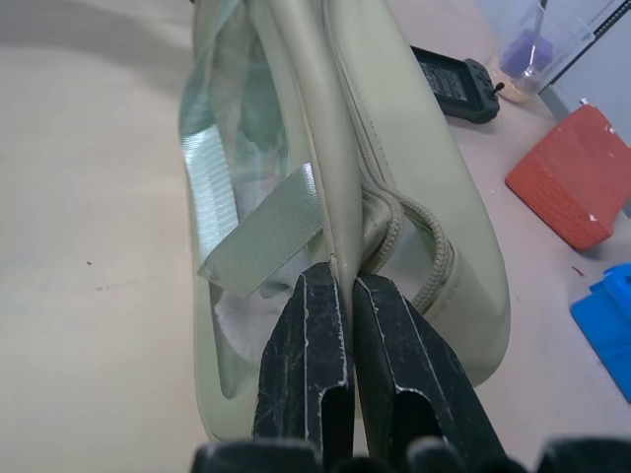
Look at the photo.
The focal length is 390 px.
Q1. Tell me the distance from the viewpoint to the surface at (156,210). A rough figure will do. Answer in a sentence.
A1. I'd say 28 centimeters.

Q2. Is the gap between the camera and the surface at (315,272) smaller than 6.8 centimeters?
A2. nope

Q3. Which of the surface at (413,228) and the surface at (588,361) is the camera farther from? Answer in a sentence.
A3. I think the surface at (588,361).

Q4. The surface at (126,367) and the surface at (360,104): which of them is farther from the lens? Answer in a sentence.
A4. I'd go with the surface at (126,367).

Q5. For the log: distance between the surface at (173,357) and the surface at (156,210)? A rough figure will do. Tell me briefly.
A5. Roughly 11 centimeters in a straight line.

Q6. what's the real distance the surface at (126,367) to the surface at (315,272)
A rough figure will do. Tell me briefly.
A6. Around 18 centimeters, point to point.

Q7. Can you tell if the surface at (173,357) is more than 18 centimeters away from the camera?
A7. yep

